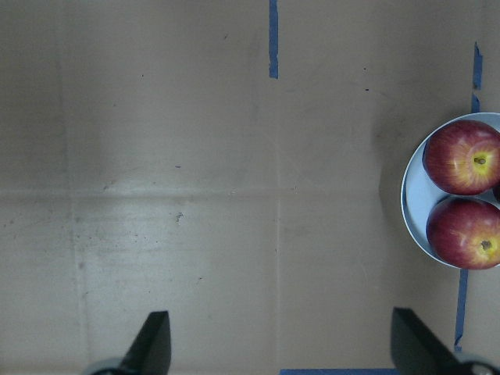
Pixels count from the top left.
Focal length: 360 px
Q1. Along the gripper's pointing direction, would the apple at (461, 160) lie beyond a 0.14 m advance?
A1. yes

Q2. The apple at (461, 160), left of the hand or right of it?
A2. right

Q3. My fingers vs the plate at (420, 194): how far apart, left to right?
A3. 0.186 m right

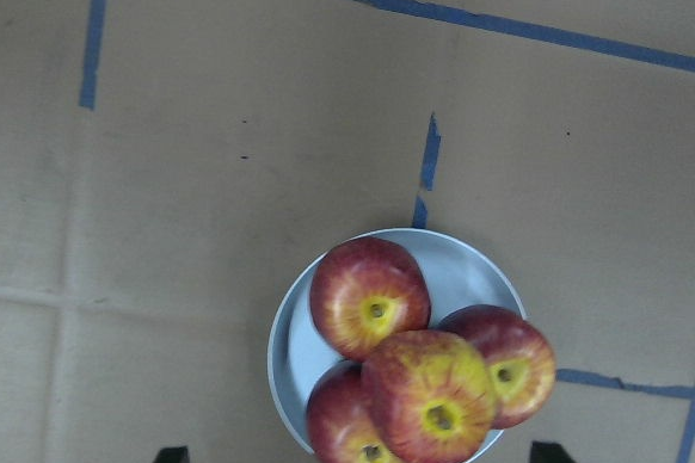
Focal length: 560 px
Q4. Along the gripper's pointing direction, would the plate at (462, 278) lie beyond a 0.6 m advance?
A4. no

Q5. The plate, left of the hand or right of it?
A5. right

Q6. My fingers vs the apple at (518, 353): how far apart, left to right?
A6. 0.110 m right

